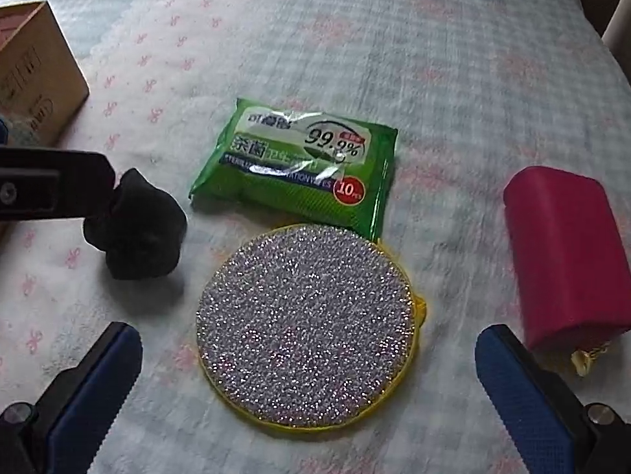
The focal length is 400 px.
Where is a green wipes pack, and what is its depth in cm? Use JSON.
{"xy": [317, 165], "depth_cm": 21.9}
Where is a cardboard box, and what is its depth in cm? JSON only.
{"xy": [14, 59], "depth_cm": 20.6}
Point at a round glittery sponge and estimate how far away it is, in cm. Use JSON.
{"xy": [306, 320], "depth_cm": 18.5}
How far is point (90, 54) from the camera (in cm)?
33.1
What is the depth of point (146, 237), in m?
0.19
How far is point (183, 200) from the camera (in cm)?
24.1
